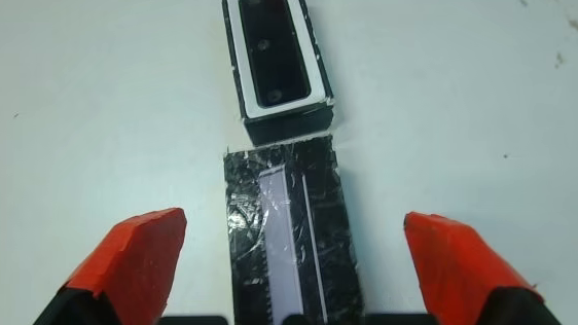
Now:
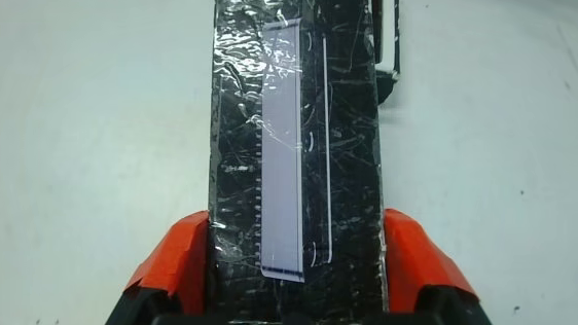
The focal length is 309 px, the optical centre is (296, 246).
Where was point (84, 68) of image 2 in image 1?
[70, 222]
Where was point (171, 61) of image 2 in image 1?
[138, 186]
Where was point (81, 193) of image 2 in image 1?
out of view
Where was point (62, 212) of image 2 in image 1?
out of view
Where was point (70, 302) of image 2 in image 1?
out of view
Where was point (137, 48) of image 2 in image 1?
[105, 185]
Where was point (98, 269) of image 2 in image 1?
out of view
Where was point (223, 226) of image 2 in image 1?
out of view
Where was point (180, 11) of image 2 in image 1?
[128, 133]
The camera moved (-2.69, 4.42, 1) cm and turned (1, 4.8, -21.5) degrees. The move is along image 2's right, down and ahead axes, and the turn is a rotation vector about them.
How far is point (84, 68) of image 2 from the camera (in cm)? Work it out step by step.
Match in image 1: (70, 222)
Lens distortion: small
Without the rotation = (70, 222) rotated by (-1, -4.8, 21.5) degrees = (55, 135)
Shift in y = 135 - 68 = 67 px
Pixels from centre = 135 - 246 = -111 px
Depth = (focal length × move down - pixels from centre × move ahead) / shift = (309 × 4.42 - (-111) × 1) / 67 = (1365.78 - (-111)) / 67 = 1476.78 / 67 = 22.0 cm
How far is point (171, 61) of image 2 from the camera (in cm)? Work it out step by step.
Match in image 1: (138, 186)
Lens distortion: small
Without the rotation = (138, 186) rotated by (-1, -4.8, 21.5) degrees = (139, 128)
Shift in y = 128 - 61 = 67 px
Pixels from centre = 128 - 246 = -118 px
Depth = (focal length × move down - pixels from centre × move ahead) / shift = (309 × 4.42 - (-118) × 1) / 67 = (1365.78 - (-118)) / 67 = 1483.78 / 67 = 22.1 cm
